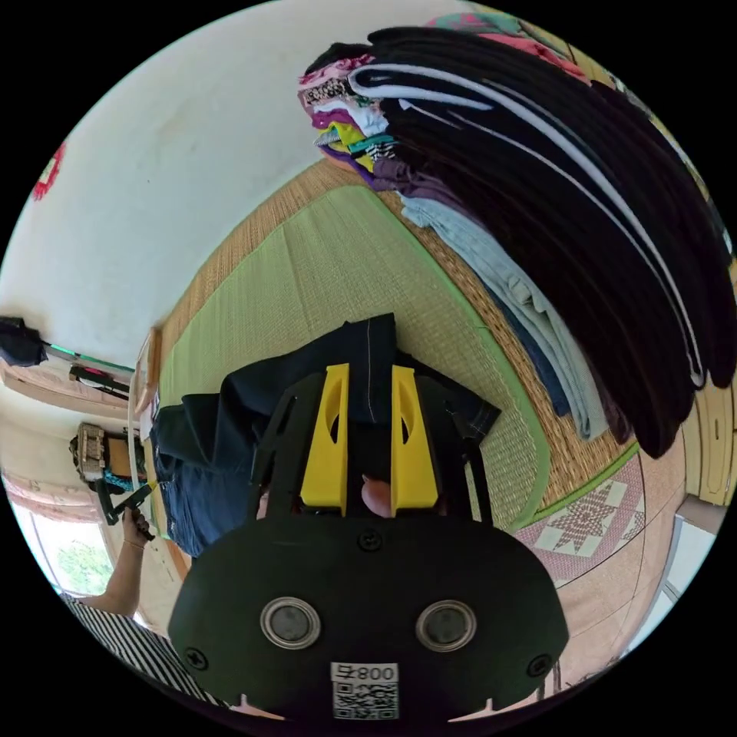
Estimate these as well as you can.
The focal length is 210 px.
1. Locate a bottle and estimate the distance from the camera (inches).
I can't tell, because I don't see any bottle.
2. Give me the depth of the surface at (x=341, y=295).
Around 14.2 inches.
